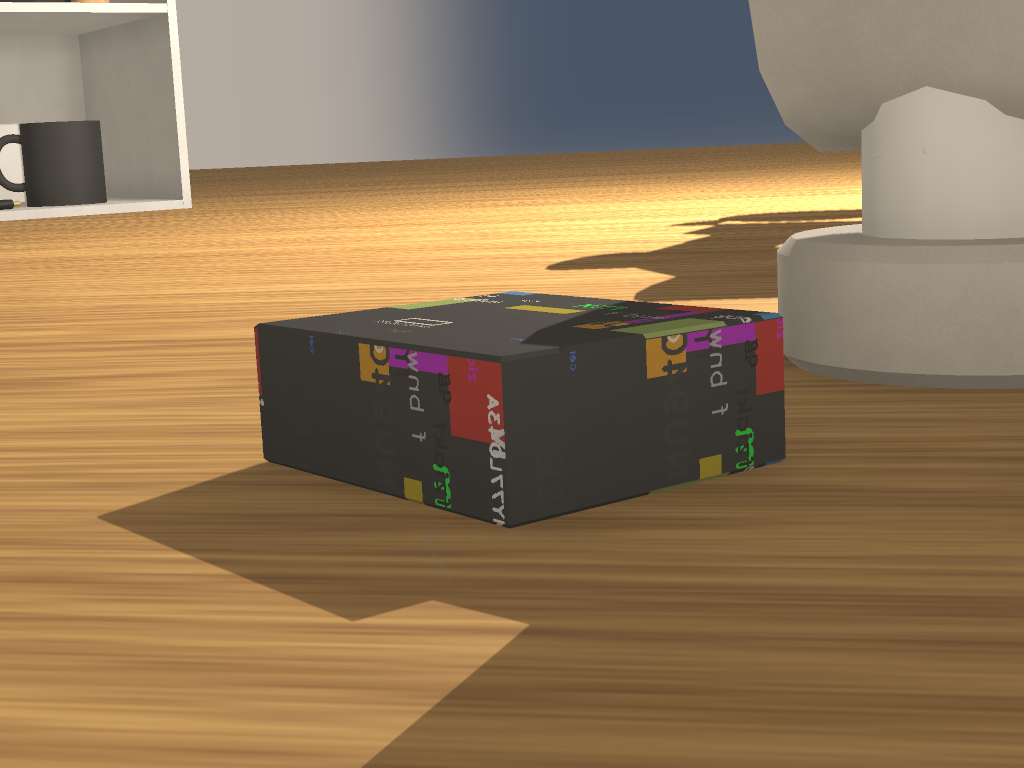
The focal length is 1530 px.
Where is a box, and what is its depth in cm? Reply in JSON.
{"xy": [523, 400], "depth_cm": 26.0}
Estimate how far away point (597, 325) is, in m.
0.292
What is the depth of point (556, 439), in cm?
26.6
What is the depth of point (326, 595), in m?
0.229
